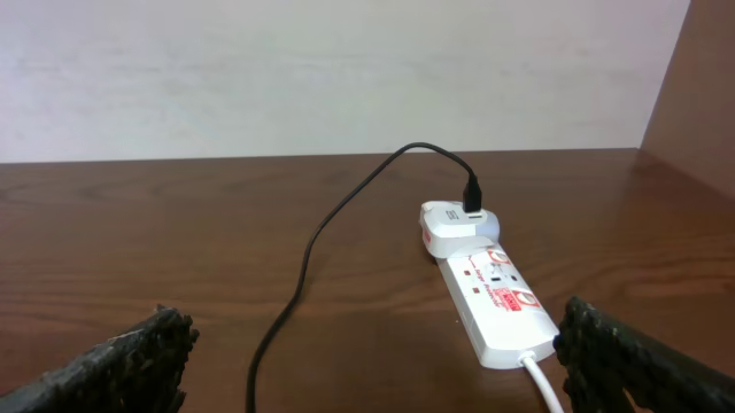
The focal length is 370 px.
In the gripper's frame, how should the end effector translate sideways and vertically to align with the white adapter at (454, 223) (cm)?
Right by 8 centimeters; down by 9 centimeters
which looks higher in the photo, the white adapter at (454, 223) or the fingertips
The white adapter at (454, 223)
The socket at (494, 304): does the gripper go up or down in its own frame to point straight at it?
Down
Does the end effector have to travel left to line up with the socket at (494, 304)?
No
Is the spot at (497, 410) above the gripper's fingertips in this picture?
No
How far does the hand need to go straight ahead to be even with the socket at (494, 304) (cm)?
Roughly 17 centimeters
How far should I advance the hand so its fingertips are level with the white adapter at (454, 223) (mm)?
Roughly 237 millimeters
